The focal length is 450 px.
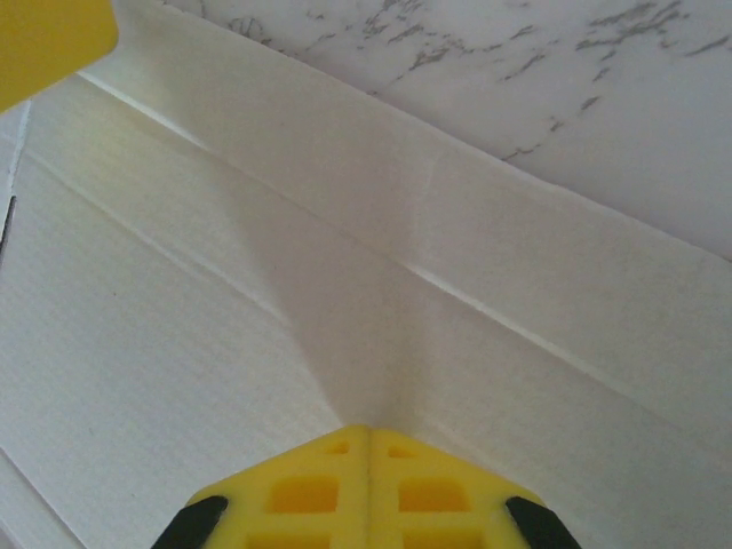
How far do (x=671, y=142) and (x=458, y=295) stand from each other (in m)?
0.043

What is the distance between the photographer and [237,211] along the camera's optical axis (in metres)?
0.107

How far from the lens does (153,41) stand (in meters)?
0.113

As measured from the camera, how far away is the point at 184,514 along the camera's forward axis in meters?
0.060

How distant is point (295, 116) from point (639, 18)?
6.5cm

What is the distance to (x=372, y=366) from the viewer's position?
9.6 centimetres

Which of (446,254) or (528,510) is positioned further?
(446,254)

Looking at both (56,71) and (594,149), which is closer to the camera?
(594,149)

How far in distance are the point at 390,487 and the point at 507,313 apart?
3.7cm

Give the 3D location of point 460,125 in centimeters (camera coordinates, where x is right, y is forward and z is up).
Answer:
(1.8, 8.4, 2.9)

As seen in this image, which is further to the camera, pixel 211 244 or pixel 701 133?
pixel 211 244

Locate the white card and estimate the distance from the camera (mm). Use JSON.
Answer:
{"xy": [219, 287], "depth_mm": 111}

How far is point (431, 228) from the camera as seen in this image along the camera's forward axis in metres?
0.088

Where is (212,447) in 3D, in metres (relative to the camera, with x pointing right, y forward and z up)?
(-0.040, 0.116, -0.044)

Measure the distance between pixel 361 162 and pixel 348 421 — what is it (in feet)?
0.183

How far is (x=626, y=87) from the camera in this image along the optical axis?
0.239ft

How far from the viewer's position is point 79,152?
0.418ft

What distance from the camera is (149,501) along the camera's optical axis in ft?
0.419
